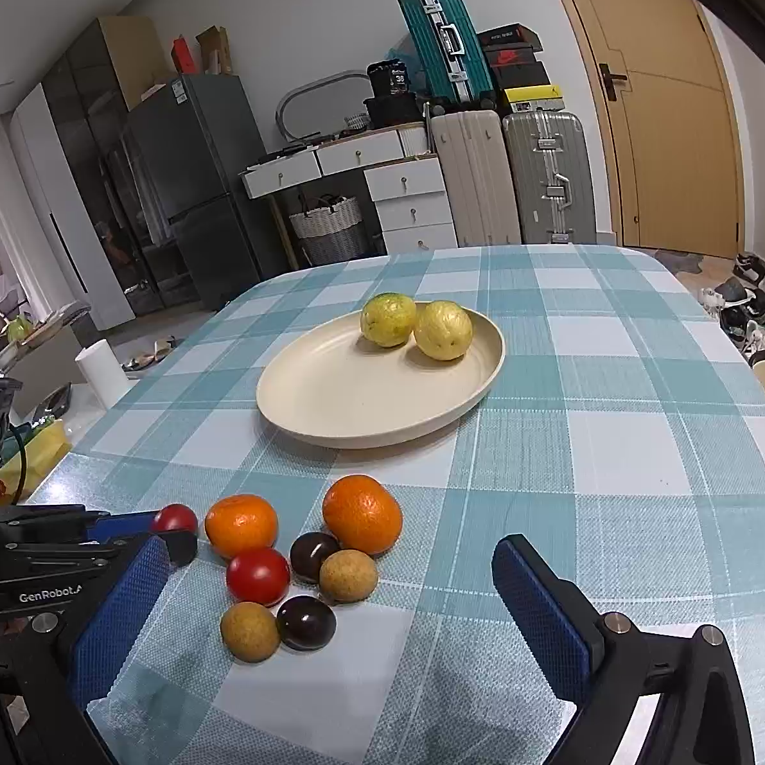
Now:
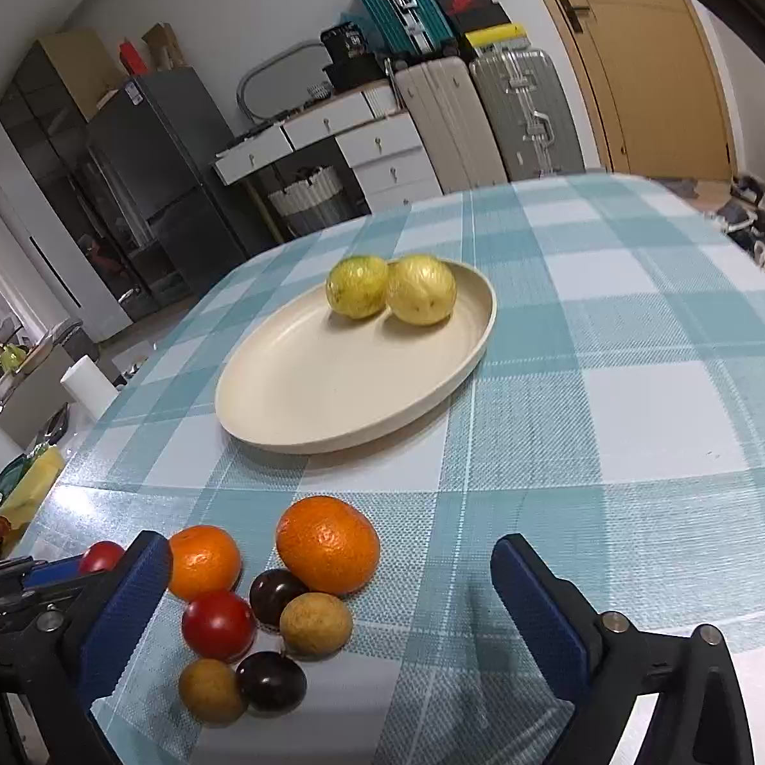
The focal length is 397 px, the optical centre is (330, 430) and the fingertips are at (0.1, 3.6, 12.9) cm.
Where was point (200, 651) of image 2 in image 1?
[243, 596]
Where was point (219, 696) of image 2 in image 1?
[263, 631]
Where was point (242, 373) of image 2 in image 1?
[280, 377]
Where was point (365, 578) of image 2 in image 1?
[390, 544]
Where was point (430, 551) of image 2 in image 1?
[439, 531]
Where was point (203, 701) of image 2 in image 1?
[247, 635]
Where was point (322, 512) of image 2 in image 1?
[367, 485]
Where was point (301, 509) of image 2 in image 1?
[348, 482]
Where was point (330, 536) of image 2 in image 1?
[372, 503]
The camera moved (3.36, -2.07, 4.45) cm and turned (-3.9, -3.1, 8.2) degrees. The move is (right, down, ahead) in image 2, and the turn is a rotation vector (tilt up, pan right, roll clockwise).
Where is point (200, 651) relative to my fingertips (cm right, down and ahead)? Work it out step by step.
In image 1: (243, 596)
Lens distortion: too large to triangulate
Estimated depth ≈ 14.5 cm
Right of the camera ≈ -5.6 cm
Down from the camera ≈ 9.6 cm
Offset = (right, down, depth) − fingertips = (-5.6, 9.6, 14.5) − (0.1, 3.6, 12.9) = (-5.7, 6.0, 1.6) cm
Would the fingertips close on that exact spot? no
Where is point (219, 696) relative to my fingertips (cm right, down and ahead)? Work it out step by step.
In image 1: (263, 631)
Lens distortion: too large to triangulate
Estimated depth ≈ 12.4 cm
Right of the camera ≈ -4.3 cm
Down from the camera ≈ 10.4 cm
Offset = (right, down, depth) − fingertips = (-4.3, 10.4, 12.4) − (0.1, 3.6, 12.9) = (-4.4, 6.8, -0.5) cm
Would the fingertips close on that exact spot? no
